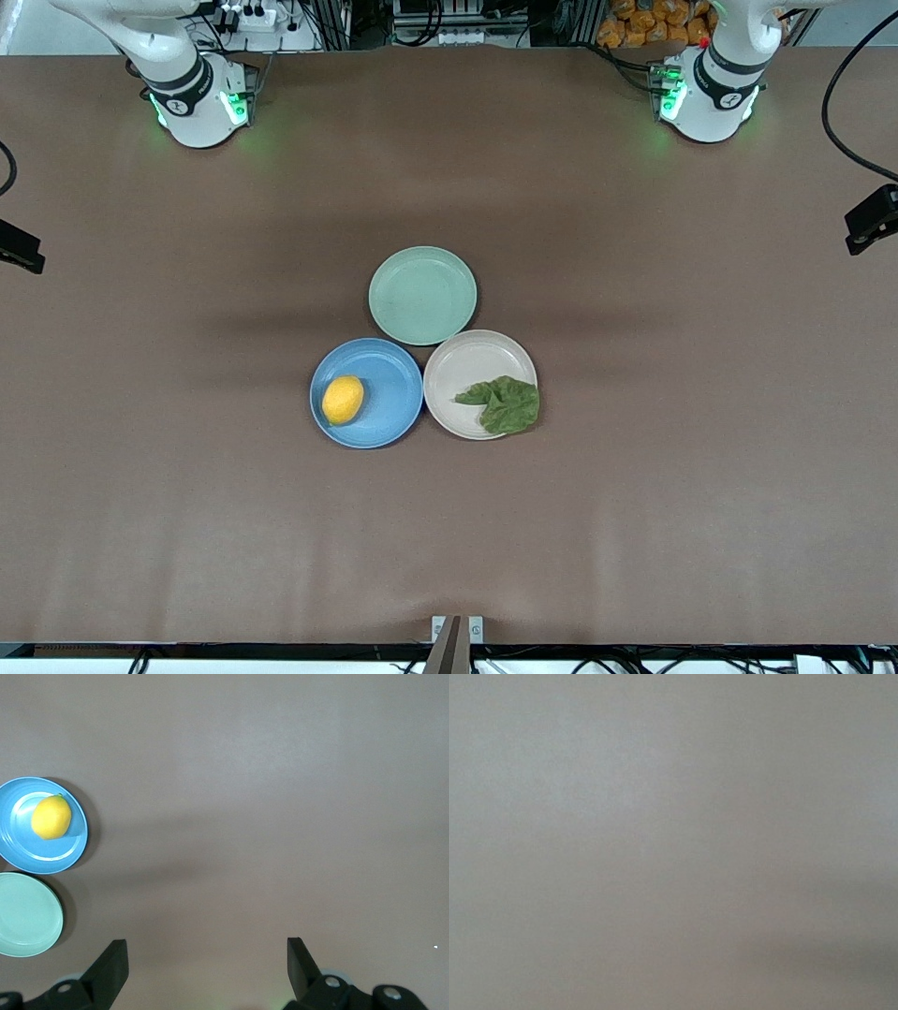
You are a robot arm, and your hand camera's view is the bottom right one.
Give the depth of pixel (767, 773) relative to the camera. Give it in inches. 23.3 in.
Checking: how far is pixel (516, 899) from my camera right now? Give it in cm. 63.6 cm.
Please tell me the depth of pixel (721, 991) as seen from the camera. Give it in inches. 24.1 in.
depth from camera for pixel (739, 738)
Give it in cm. 59.4 cm.
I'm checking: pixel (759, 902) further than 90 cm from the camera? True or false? False.
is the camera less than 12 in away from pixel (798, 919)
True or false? False.
